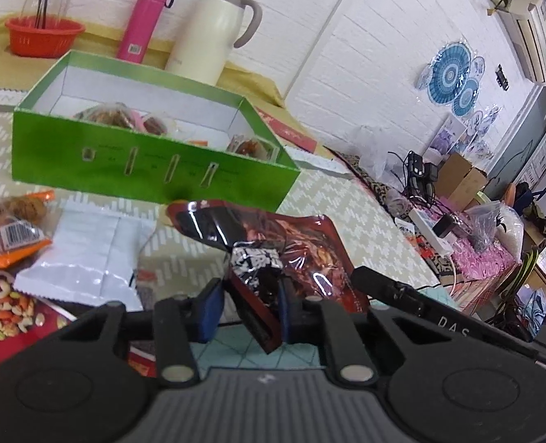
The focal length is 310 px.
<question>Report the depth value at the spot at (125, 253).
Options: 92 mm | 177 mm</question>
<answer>177 mm</answer>
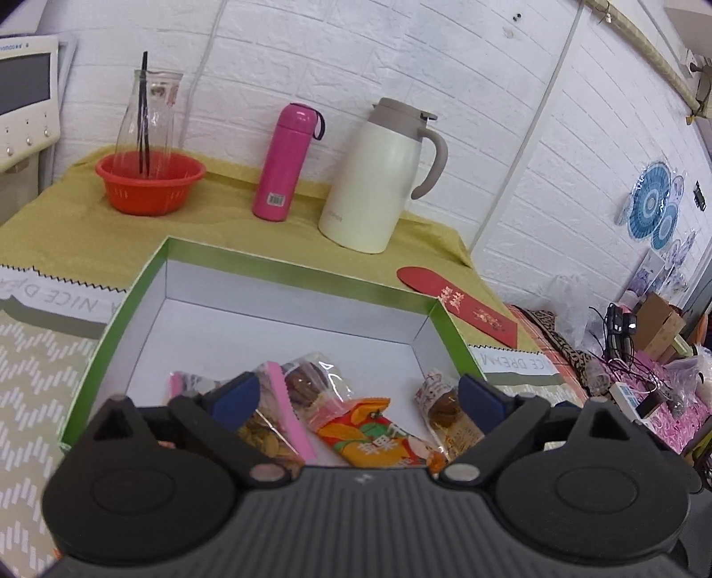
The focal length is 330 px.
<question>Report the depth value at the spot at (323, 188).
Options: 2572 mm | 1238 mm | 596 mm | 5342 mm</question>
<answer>596 mm</answer>
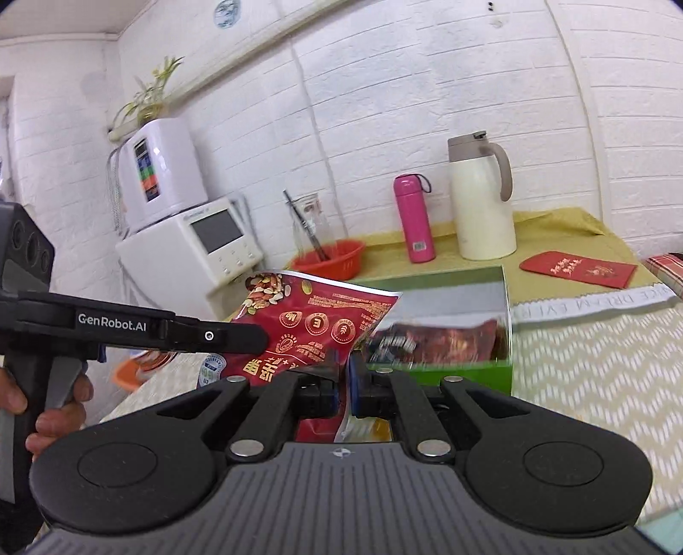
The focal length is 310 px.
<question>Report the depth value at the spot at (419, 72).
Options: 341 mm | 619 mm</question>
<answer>619 mm</answer>
